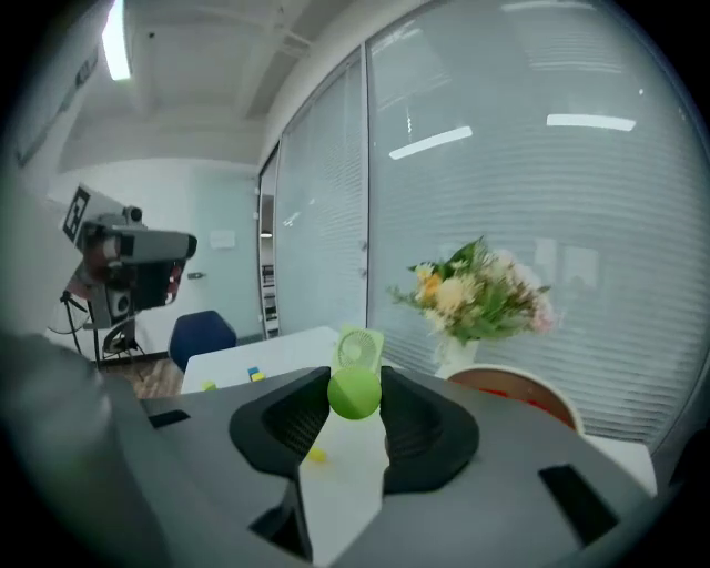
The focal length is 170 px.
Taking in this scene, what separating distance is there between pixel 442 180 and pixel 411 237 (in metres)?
0.178

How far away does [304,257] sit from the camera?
3.069ft

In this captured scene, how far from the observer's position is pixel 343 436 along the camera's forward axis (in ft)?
0.847

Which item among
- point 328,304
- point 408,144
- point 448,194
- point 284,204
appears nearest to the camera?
point 448,194

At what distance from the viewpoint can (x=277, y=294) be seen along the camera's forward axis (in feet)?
4.507

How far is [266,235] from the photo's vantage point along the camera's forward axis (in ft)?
6.860

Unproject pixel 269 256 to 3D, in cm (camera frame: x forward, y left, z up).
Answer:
(215.4, 120.7, 38.4)

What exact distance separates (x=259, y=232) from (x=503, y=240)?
243.3 centimetres

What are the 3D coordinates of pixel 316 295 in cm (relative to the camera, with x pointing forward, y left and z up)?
(86.3, 20.7, -5.8)

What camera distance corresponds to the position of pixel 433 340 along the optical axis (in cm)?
43.2

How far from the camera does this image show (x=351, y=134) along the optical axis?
0.585 metres

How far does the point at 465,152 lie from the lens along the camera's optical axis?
30.9 centimetres

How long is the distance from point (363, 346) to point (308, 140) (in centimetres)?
120.6

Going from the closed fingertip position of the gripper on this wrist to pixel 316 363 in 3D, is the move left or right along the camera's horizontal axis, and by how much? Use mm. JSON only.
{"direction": "left", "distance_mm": 121}

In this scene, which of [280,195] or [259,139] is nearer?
[280,195]

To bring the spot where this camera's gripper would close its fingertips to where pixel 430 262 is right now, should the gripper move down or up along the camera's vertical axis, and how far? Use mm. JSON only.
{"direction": "up", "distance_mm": 112}

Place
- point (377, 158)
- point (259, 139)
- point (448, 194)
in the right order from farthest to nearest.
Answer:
point (259, 139) → point (377, 158) → point (448, 194)

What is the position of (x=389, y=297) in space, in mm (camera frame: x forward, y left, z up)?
(534, -108, -43)

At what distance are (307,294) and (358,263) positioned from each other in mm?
453

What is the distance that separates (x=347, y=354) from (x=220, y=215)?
90.59 inches

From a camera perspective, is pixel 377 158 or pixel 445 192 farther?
pixel 377 158

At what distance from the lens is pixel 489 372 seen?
0.618 feet

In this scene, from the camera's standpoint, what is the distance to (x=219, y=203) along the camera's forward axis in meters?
1.618

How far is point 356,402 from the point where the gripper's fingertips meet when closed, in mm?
26

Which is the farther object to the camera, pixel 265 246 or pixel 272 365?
pixel 265 246

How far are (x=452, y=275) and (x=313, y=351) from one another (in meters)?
0.522

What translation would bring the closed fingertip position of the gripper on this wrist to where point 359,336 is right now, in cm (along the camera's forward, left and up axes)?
(32.6, -1.7, -8.5)
